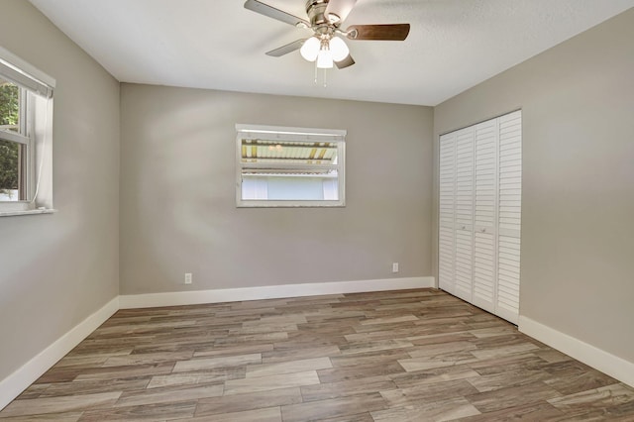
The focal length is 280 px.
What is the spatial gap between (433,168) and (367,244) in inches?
54.8

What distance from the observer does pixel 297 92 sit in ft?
10.9

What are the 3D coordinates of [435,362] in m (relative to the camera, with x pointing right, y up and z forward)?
(0.88, -1.13, 2.10)

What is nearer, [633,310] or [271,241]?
[633,310]

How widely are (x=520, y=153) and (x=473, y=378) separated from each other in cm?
202

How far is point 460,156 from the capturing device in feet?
11.2

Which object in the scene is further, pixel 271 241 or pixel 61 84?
pixel 271 241

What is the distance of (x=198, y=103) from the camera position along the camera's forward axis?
3209 millimetres

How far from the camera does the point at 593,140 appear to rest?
2.06m

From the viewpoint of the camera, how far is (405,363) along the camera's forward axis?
2086 millimetres

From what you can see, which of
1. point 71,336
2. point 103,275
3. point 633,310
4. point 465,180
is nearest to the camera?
point 633,310

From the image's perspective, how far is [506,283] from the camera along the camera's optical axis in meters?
2.80

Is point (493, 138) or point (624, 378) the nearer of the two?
point (624, 378)

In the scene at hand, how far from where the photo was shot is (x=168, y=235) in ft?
10.4

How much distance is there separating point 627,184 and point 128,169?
4.32 metres

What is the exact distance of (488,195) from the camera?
3000mm

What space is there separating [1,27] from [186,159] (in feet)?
5.52

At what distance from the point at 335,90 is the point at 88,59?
2360 millimetres

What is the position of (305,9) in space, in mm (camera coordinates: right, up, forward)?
(-75, 1329, 1853)

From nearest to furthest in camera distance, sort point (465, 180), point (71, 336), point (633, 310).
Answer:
1. point (633, 310)
2. point (71, 336)
3. point (465, 180)

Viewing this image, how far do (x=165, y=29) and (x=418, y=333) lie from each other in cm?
324

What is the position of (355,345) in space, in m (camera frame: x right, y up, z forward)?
(0.32, -1.12, 2.34)

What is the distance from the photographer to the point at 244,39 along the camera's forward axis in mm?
2225
